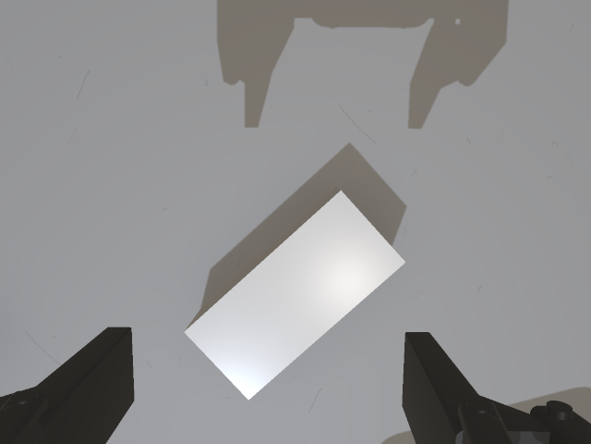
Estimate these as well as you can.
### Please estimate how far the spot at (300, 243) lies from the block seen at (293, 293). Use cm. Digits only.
2.5

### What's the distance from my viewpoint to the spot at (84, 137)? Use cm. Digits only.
29.2

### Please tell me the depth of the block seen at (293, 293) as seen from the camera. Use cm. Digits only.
25.6

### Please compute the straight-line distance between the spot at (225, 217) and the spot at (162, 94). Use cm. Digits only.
7.7

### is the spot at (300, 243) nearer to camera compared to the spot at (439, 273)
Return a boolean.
true

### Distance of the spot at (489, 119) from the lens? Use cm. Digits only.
28.8

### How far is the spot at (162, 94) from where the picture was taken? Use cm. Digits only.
28.9

